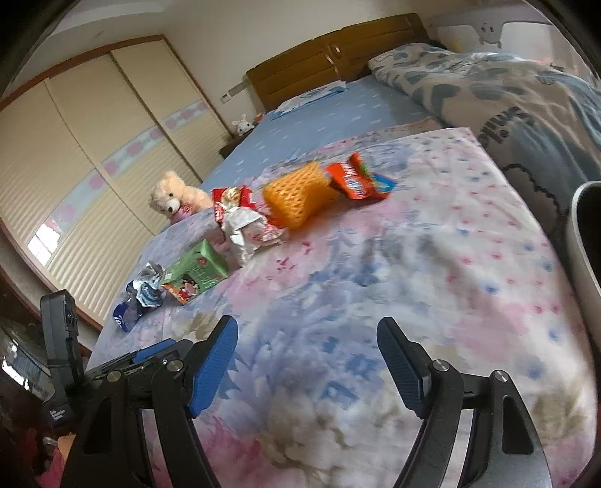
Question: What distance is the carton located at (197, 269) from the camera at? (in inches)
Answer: 10.4in

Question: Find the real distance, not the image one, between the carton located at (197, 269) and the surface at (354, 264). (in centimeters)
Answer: 18.8cm

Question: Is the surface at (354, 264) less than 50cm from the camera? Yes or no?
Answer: Yes

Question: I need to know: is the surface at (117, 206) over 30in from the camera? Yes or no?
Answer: Yes

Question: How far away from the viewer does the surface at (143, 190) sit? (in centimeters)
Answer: 143.7cm

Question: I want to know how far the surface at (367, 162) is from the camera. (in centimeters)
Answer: 31.1cm

